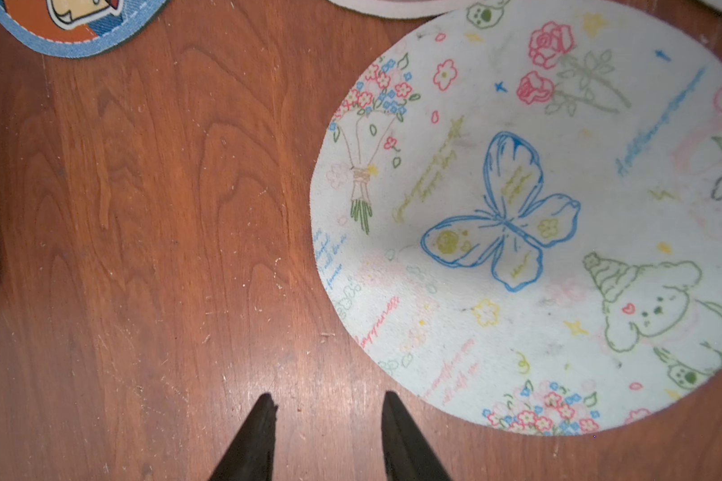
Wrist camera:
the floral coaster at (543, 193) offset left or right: 3.5 in to the right.
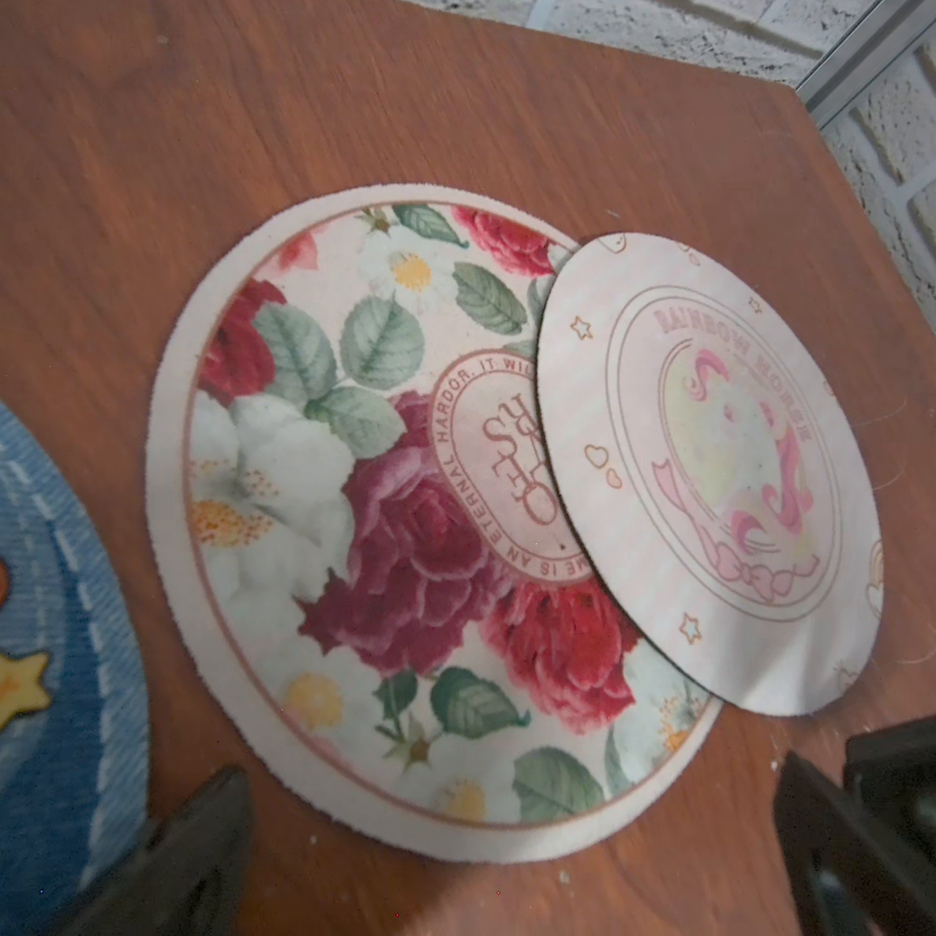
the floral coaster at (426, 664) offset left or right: 0.8 in to the left.
